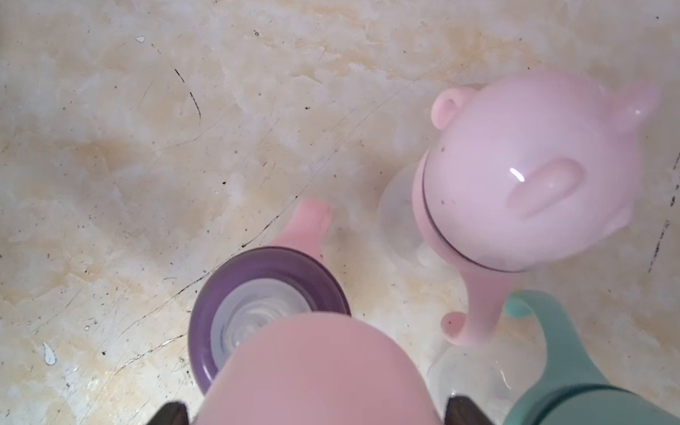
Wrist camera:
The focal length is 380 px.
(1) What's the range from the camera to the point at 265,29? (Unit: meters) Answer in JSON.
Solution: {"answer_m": 0.328}
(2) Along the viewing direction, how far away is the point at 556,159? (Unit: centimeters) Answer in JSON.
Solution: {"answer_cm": 12.3}
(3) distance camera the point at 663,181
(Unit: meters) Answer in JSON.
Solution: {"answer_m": 0.327}
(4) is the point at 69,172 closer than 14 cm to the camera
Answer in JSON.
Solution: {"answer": false}
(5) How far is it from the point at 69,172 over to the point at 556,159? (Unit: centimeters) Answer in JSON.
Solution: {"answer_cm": 33.8}
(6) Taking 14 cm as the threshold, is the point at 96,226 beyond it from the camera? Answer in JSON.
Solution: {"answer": true}
